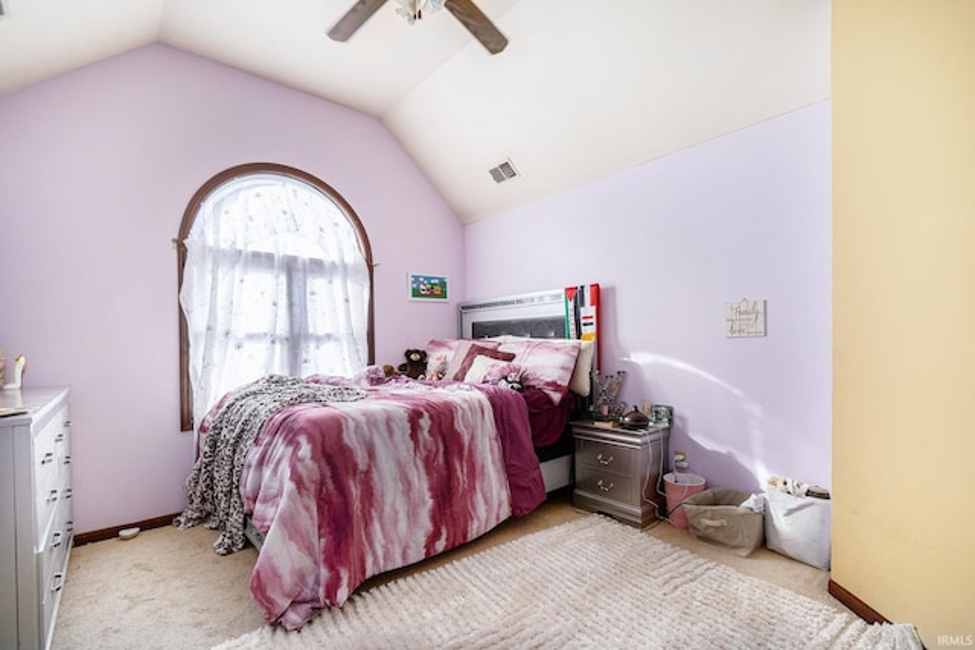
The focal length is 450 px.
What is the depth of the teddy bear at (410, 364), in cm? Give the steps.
Endpoints: (413, 348), (413, 379)
Physical size ≈ 26.8 cm
Size in pixels = 379 − 348 = 31 px
Distance from the camera = focal length × physical size / size in pixels = 450 × 26.8 / 31 = 389.0 cm
